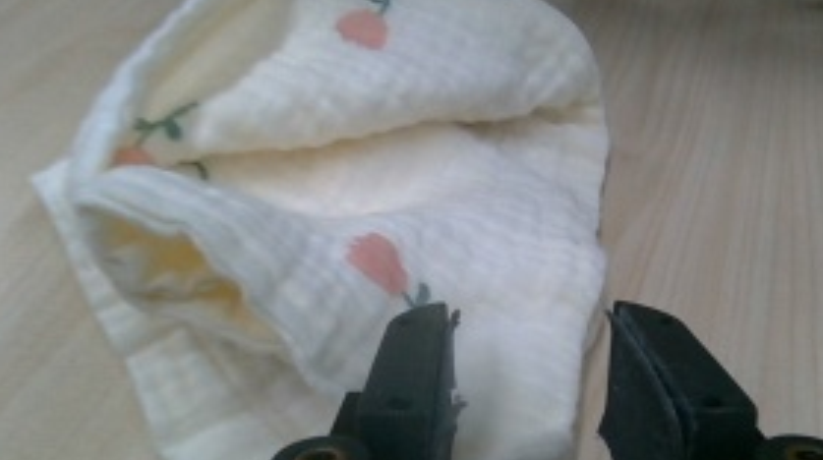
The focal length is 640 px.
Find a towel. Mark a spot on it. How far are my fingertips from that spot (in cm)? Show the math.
Where the fingertips would meet: at (523, 358), depth ≈ 11.4 cm
Towel: at (331, 166), depth ≈ 16.9 cm
Ahead = object depth − fingertip depth = 16.9 − 11.4 = 5.5 cm
Right of the fingertips ≈ -4.6 cm
Down from the fingertips ≈ -4.7 cm
Straight-line distance = √(ahead² + right² + down²) = √(5.5² + (-4.6)² + (-4.7)²) = 8.6 cm
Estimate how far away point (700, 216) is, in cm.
20.3
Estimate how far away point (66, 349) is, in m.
0.153
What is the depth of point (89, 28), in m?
0.219
